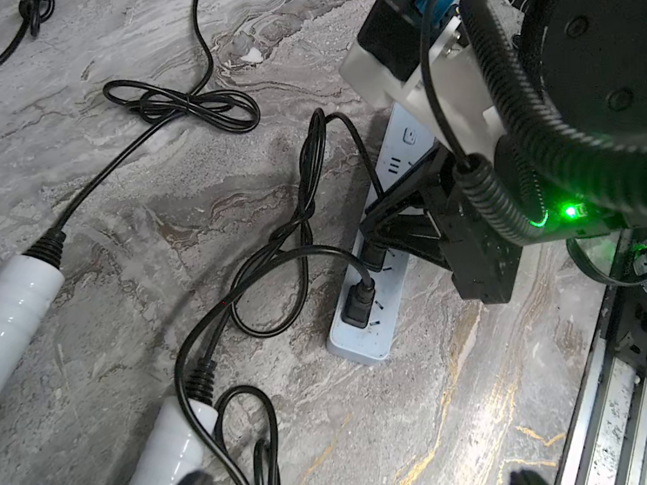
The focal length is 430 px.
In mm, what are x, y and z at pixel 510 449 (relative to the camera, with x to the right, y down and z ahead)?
(137, 141, 301)

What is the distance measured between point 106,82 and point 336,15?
24.2 cm

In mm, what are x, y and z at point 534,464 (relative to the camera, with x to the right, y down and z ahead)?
(154, 151, 298)

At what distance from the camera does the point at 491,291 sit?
8.77 inches

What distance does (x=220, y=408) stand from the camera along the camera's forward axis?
29.1 cm

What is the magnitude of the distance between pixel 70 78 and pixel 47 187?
0.106 metres

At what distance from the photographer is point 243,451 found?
11.25 inches

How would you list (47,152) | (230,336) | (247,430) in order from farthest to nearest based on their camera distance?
(47,152) > (230,336) > (247,430)

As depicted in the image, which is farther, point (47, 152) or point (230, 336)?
point (47, 152)

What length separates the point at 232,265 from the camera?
341 millimetres

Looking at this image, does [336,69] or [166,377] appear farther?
[336,69]

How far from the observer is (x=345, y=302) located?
311mm

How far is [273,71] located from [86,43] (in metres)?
0.166

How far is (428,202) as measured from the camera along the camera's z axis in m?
0.225

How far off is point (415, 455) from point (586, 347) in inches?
6.85

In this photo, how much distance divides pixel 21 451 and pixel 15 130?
23.0 centimetres

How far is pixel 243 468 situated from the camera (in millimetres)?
282

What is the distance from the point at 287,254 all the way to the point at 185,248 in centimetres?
7.8

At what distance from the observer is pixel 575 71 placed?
0.445 feet

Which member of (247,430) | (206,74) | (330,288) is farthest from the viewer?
(206,74)

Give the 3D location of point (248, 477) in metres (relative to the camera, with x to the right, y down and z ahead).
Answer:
(-0.047, 0.141, 0.281)

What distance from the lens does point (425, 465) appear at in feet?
0.956

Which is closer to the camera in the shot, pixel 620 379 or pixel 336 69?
pixel 620 379
